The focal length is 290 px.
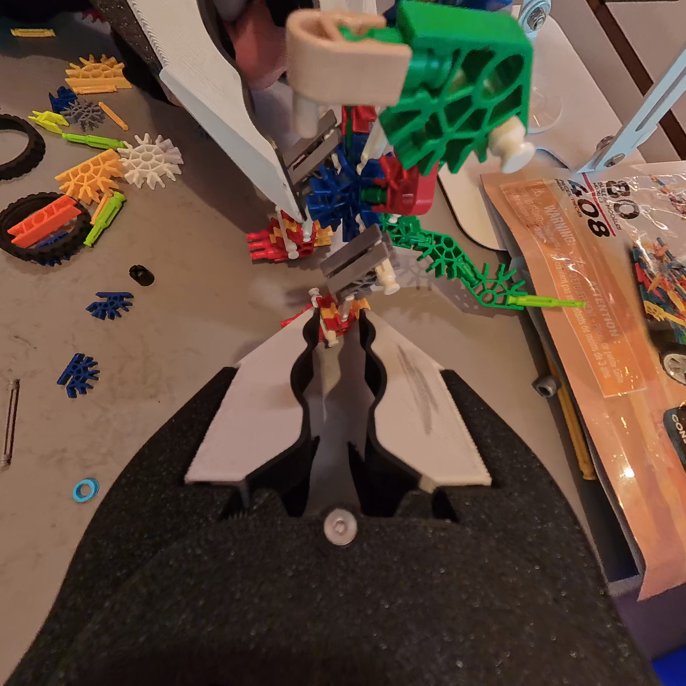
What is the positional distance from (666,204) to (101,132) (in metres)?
0.400

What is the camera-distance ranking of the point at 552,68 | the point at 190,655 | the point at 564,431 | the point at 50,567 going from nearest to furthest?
1. the point at 190,655
2. the point at 50,567
3. the point at 564,431
4. the point at 552,68

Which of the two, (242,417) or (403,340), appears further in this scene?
(403,340)

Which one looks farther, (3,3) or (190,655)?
(3,3)

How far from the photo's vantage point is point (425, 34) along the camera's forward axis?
44mm

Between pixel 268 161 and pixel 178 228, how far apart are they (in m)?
0.101

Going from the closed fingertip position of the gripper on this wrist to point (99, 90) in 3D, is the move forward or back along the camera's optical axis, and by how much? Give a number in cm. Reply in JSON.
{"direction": "forward", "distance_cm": 4.2}

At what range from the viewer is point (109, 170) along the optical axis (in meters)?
0.170

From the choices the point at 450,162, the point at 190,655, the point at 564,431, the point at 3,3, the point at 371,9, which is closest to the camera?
the point at 190,655

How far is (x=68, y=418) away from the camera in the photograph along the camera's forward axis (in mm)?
144

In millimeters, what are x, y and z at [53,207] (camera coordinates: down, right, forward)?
(-75, -160, 159)

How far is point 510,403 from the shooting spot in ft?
0.552

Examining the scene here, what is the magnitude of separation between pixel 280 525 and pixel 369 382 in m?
0.070

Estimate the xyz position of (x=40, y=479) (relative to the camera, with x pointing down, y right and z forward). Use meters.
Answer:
(0.065, -0.143, 0.136)

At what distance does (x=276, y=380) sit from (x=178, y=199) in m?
0.161

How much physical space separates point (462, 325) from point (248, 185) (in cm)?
16.5

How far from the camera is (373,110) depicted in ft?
0.311

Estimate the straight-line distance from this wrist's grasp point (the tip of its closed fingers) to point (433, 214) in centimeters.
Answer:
10.5

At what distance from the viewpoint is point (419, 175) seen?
80 millimetres

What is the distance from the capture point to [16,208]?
0.537 ft

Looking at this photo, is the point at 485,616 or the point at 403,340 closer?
the point at 485,616

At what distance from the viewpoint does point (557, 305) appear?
0.534 ft

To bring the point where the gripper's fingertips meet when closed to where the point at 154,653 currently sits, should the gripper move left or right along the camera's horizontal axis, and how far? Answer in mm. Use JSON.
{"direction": "left", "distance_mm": 26}

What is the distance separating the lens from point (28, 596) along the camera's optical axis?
0.125 metres

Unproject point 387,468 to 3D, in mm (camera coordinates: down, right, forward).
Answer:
(31, 11, 71)

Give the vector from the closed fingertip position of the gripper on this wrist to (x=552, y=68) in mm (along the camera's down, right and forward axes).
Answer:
(-213, 173, 86)

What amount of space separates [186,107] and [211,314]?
0.094 meters
